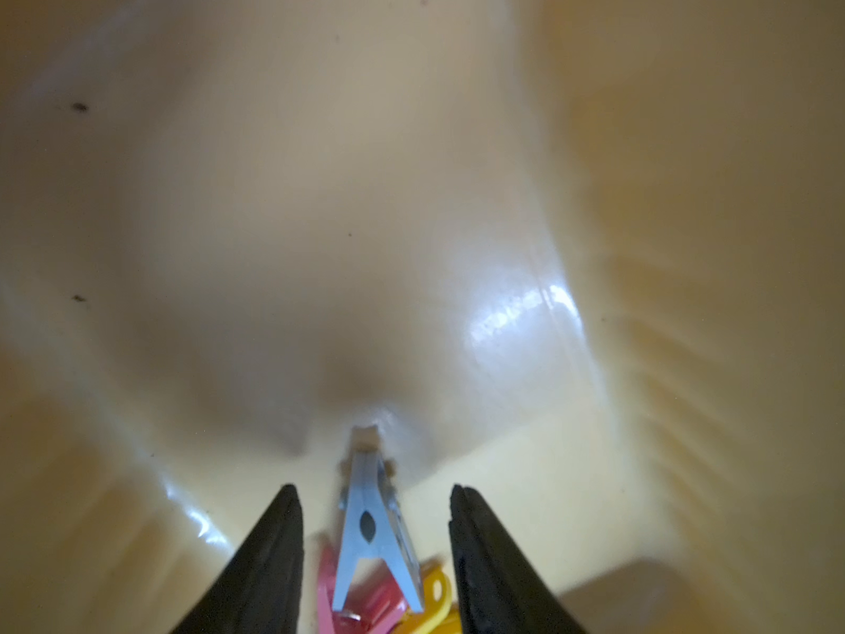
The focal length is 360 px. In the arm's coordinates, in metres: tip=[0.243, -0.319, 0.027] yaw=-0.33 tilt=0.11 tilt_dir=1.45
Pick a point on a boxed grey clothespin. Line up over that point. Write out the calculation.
Boxed grey clothespin: at (369, 530)
Going straight down, the gripper lands at: (383, 487)
Offset right in the image ≈ -0.004 m
Offset up in the image ≈ -0.013 m
Image right, in the arm's axes = (cos(yaw), sin(yaw)) = (cos(-0.33), sin(-0.33)) = (0.946, -0.324)
Image up, in the arm's axes = (-sin(yaw), cos(yaw)) = (0.324, 0.946)
Move = offset right × image right + offset up × image up = -0.004 × (0.946, -0.324) + (-0.013) × (0.324, 0.946) = (-0.008, -0.011) m
Target = tip + move = (0.243, -0.319) + (-0.008, -0.011) = (0.235, -0.330) m
Distance to move = √((-0.008)² + (-0.011)²) = 0.014 m
Lined up before moving (within 0.02 m)? 0.014 < 0.02, so yes
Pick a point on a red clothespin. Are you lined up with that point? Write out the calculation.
Red clothespin: at (361, 606)
Going straight down, the gripper lands at: (383, 487)
Offset right in the image ≈ -0.007 m
Offset up in the image ≈ -0.052 m
Image right, in the arm's axes = (cos(yaw), sin(yaw)) = (cos(-0.33), sin(-0.33)) = (0.946, -0.324)
Image up, in the arm's axes = (-sin(yaw), cos(yaw)) = (0.324, 0.946)
Move = offset right × image right + offset up × image up = -0.007 × (0.946, -0.324) + (-0.052) × (0.324, 0.946) = (-0.023, -0.047) m
Target = tip + move = (0.243, -0.319) + (-0.023, -0.047) = (0.220, -0.366) m
Distance to move = √((-0.023)² + (-0.047)²) = 0.052 m
Lined up (within 0.02 m)? 0.052 ≥ 0.02, so no
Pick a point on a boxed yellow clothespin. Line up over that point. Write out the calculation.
Boxed yellow clothespin: at (434, 596)
Going straight down, the gripper lands at: (383, 487)
Offset right in the image ≈ 0.017 m
Offset up in the image ≈ -0.046 m
Image right, in the arm's axes = (cos(yaw), sin(yaw)) = (cos(-0.33), sin(-0.33)) = (0.946, -0.324)
Image up, in the arm's axes = (-sin(yaw), cos(yaw)) = (0.324, 0.946)
Move = offset right × image right + offset up × image up = 0.017 × (0.946, -0.324) + (-0.046) × (0.324, 0.946) = (0.001, -0.049) m
Target = tip + move = (0.243, -0.319) + (0.001, -0.049) = (0.244, -0.368) m
Distance to move = √(0.001² + (-0.049)²) = 0.049 m
Lined up before moving (within 0.02 m)? 0.049 ≥ 0.02, so no
